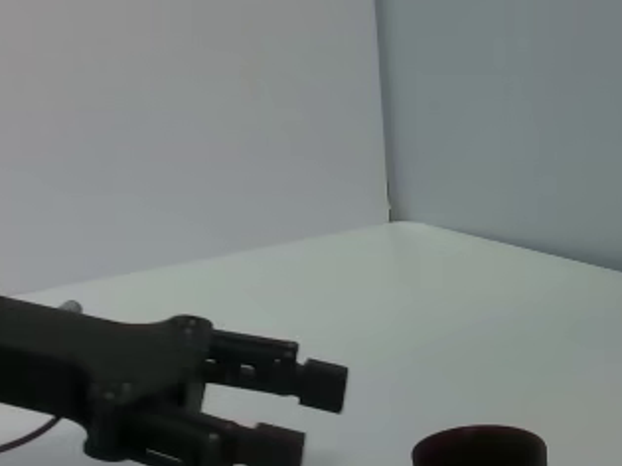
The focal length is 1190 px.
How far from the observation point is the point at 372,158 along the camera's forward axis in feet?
3.269

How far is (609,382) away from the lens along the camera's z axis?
0.591 m

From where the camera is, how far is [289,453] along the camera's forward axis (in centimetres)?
42.9

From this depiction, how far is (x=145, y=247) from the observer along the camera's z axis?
35.74 inches

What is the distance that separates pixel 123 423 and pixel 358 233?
56.5cm

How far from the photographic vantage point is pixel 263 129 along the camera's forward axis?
94.1 cm

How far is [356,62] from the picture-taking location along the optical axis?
3.196 ft

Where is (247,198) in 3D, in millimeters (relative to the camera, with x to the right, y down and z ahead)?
(-50, -27, 944)

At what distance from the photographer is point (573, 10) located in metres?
0.791

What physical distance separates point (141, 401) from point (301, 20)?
0.561 meters

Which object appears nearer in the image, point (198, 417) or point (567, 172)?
point (198, 417)

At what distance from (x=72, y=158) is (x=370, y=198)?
0.258m

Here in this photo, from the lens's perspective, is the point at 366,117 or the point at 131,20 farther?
the point at 366,117

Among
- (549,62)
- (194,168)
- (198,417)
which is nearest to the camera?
(198,417)

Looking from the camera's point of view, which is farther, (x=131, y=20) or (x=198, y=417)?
(x=131, y=20)

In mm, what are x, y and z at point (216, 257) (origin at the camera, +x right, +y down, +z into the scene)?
(-74, 19, 934)

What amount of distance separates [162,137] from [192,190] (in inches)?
1.87

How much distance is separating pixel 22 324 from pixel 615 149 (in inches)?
17.86

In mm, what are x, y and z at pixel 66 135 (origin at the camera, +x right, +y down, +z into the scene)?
(-173, -69, 865)

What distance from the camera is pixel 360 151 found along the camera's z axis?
0.990 metres

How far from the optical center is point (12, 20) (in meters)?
0.834

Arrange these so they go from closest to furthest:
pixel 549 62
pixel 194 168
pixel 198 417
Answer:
pixel 198 417, pixel 549 62, pixel 194 168

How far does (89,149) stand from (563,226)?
34.4 cm
